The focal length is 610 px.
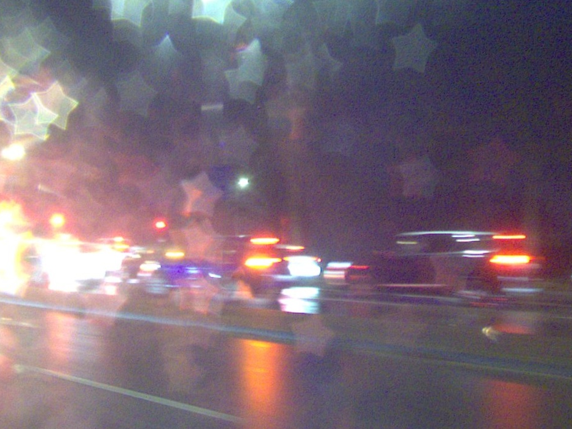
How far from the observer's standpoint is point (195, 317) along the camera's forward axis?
34.6 ft

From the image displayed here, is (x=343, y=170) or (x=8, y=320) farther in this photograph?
(x=343, y=170)

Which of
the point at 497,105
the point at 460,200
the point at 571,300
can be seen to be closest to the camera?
the point at 571,300

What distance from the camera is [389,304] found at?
13.9 m

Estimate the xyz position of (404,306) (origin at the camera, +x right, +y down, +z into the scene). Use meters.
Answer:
(2.54, 1.95, 13.52)

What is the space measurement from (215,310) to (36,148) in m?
33.9

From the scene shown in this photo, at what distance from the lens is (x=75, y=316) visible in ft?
38.3

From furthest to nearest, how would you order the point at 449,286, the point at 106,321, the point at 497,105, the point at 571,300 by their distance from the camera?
the point at 497,105 > the point at 571,300 > the point at 449,286 > the point at 106,321

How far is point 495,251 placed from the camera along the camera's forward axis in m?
13.6

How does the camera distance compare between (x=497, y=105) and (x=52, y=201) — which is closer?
(x=497, y=105)

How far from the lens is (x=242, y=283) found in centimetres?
1361

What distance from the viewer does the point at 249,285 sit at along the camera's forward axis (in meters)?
13.6

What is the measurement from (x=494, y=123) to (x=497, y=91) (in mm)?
2485

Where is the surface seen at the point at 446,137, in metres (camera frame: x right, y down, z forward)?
(9.61, -4.50, 38.24)

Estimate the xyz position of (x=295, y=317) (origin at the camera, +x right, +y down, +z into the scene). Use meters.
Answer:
(0.13, 1.67, 10.25)

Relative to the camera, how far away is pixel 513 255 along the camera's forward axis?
13.4 m

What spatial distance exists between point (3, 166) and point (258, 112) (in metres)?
19.5

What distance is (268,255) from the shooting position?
45.2 ft

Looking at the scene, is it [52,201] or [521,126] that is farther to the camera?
[52,201]

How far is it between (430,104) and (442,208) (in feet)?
21.4

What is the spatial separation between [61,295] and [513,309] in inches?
402

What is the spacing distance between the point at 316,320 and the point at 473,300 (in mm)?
5244

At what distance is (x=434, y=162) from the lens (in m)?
38.7
